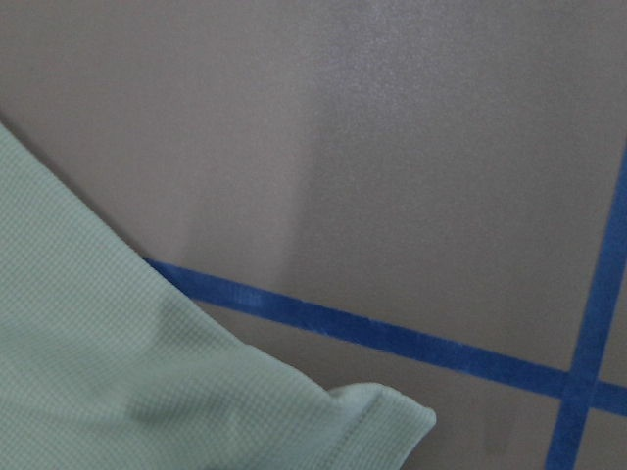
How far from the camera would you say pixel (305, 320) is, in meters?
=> 0.161m
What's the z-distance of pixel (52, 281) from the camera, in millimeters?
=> 163mm
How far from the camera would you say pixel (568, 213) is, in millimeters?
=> 160mm
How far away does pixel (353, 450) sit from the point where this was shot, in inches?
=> 6.0in
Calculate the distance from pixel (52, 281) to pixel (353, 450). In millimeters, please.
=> 121mm
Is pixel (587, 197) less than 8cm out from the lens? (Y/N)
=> N
